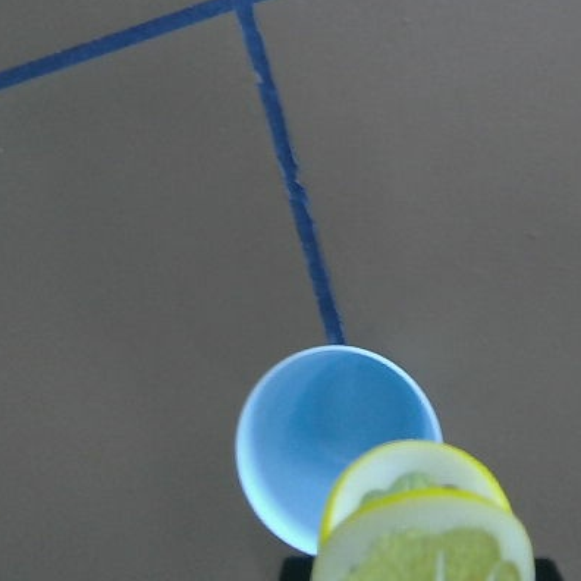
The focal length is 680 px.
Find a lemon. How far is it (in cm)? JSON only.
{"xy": [433, 533], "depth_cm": 13.0}
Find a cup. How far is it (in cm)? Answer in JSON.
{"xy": [327, 404], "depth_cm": 32.9}
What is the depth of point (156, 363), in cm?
34.8
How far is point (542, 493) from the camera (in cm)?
32.1
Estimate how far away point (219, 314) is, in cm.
34.7
